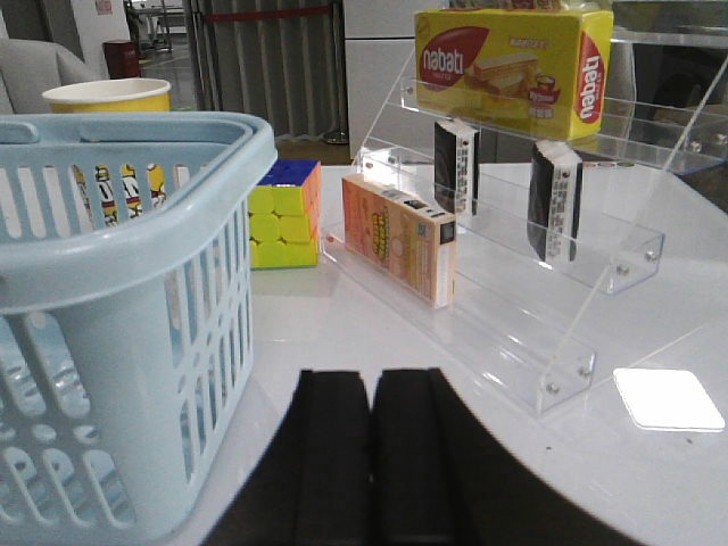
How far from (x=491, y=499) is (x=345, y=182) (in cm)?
50.5

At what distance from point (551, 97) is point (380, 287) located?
0.730ft

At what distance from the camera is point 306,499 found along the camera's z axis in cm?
7.6

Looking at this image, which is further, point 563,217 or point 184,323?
point 563,217

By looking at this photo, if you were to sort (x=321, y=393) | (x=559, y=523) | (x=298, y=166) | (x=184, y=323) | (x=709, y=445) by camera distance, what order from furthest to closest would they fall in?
(x=298, y=166)
(x=709, y=445)
(x=184, y=323)
(x=321, y=393)
(x=559, y=523)

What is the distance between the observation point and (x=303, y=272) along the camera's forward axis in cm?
57.5

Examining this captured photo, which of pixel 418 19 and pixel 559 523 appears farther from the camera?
pixel 418 19

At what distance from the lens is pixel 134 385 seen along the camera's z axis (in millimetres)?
240

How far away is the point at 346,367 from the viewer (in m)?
0.425

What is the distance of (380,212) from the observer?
0.522m

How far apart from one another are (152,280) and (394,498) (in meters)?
0.169

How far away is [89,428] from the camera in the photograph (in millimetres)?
251

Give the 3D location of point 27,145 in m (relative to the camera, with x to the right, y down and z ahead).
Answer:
(-0.231, -0.080, 0.393)

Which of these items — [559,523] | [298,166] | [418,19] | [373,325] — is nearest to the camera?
[559,523]

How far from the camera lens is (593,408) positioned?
0.378 meters

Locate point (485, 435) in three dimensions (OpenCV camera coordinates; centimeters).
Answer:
(2.0, 2.8, 8.9)

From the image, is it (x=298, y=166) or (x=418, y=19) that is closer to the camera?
(x=418, y=19)

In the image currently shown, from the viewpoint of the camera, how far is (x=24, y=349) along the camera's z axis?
21.6 centimetres

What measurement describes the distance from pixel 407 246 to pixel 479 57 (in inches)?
6.86

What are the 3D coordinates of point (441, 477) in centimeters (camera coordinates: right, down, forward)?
(1.2, 3.2, 8.4)

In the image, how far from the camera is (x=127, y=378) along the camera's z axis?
236 mm

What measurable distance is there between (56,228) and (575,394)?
0.387 m

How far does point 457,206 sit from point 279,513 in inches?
16.92
